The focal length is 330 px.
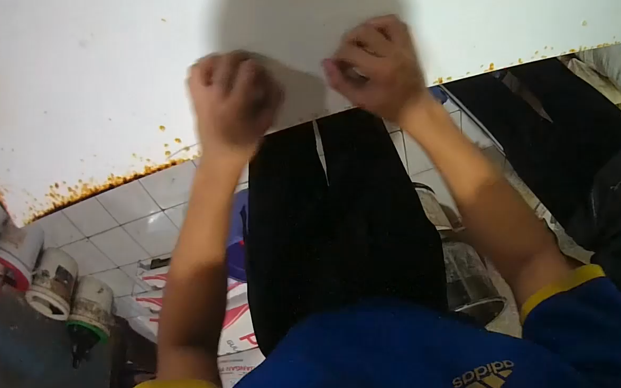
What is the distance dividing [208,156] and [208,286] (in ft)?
0.50

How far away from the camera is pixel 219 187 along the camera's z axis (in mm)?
375

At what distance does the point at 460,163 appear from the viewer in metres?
0.36

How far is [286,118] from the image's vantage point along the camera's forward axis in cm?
39.2

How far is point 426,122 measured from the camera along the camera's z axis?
36.0 centimetres

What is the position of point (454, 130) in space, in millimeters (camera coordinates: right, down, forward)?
(172, -74, 363)

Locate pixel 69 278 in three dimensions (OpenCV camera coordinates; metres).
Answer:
(-1.436, 0.536, 1.523)

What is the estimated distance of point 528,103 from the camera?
873mm

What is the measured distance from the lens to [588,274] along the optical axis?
225 mm

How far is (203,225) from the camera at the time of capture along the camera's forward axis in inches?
14.49

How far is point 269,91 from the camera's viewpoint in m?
0.35

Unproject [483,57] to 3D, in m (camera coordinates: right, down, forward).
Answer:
(0.241, -0.188, 0.386)

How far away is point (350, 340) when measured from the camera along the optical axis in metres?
0.28
